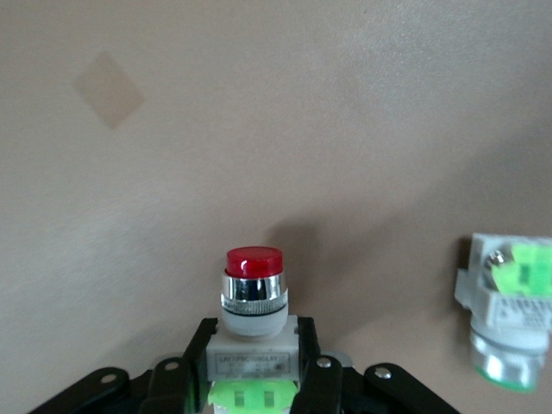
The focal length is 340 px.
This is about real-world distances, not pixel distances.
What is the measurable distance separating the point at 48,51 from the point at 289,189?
0.426 ft

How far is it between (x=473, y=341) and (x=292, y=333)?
3.37 inches

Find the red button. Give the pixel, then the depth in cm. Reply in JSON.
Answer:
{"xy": [254, 294], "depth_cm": 12.7}

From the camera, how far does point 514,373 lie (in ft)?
0.454

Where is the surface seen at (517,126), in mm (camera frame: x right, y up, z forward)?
(105, 37, 147)

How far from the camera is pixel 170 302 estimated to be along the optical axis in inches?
6.71

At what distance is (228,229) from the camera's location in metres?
0.162

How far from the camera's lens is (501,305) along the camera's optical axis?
0.133 meters

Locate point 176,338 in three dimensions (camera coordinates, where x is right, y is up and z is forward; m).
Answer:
(-0.053, -0.067, 0.173)

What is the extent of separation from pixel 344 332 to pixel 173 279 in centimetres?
9.0

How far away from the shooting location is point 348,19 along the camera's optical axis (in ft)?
0.474

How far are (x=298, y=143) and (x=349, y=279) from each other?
0.070m

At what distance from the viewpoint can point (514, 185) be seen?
150 millimetres

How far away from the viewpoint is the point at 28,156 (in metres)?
0.163

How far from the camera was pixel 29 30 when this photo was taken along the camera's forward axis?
0.154 meters
